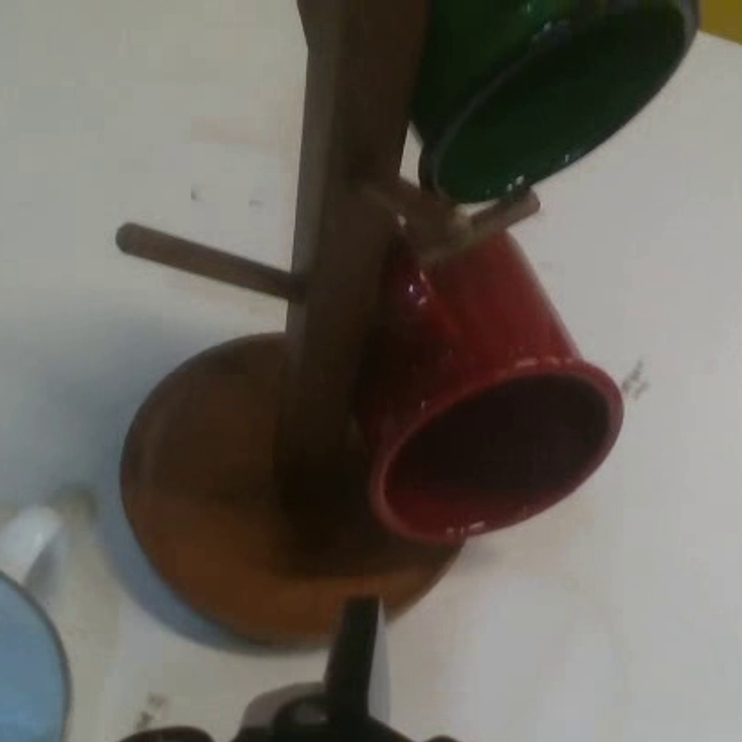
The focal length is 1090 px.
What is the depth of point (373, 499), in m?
0.377
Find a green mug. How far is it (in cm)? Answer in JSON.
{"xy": [535, 112], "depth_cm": 34.3}
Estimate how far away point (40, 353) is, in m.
0.480
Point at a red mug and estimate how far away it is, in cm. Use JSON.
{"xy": [487, 418], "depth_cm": 43.4}
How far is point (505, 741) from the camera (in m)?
0.425
